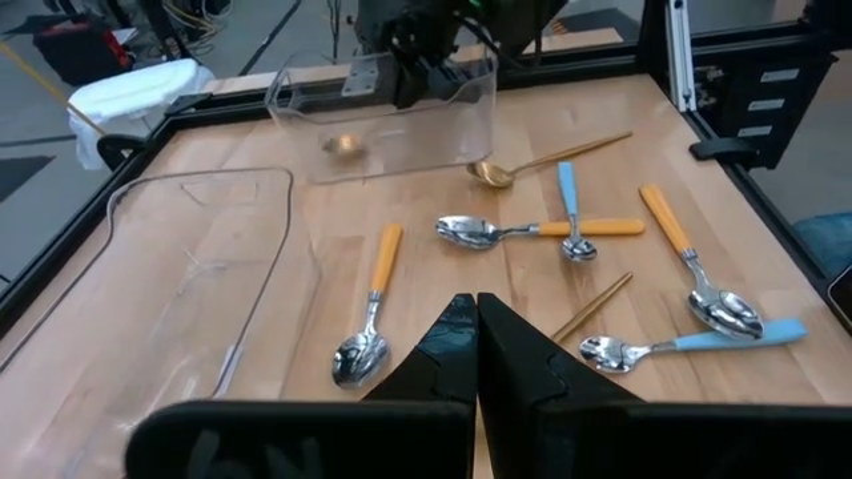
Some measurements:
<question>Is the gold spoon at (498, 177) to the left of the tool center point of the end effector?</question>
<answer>No</answer>
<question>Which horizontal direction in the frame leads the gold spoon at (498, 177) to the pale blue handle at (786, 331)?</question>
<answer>right</answer>
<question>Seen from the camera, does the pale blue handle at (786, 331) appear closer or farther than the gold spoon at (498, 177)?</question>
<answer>closer</answer>
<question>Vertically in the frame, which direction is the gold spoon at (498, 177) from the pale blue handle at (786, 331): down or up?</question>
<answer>up</answer>
